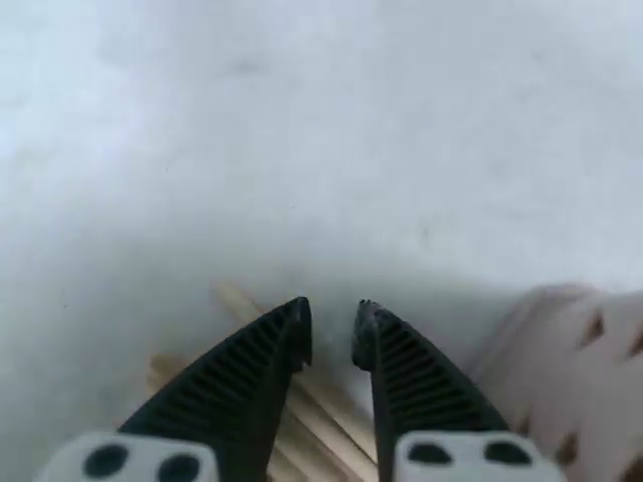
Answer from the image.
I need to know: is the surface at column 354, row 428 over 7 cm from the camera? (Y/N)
Y
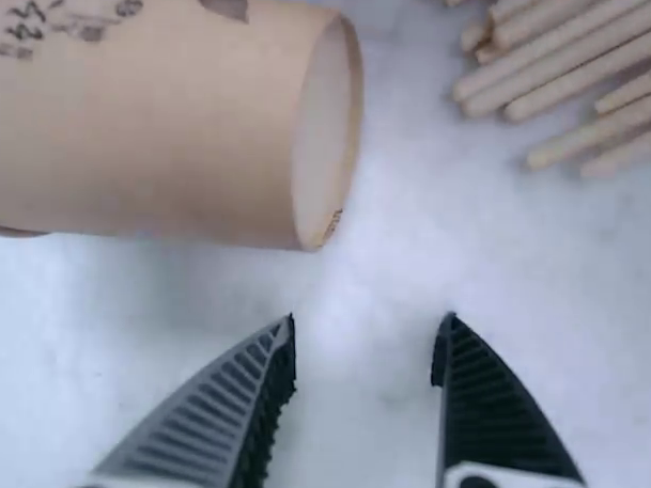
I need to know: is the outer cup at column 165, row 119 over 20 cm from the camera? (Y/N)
N
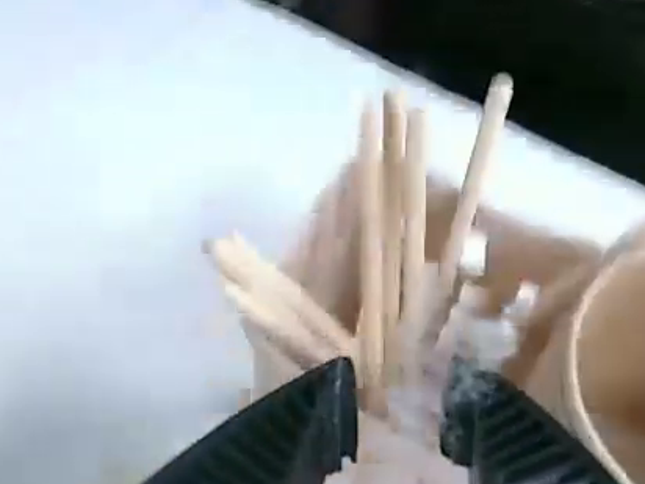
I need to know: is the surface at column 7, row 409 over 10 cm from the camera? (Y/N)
Y
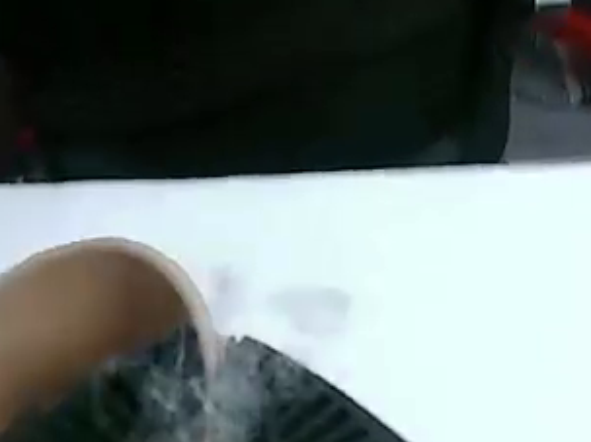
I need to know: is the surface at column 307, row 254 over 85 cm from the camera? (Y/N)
N
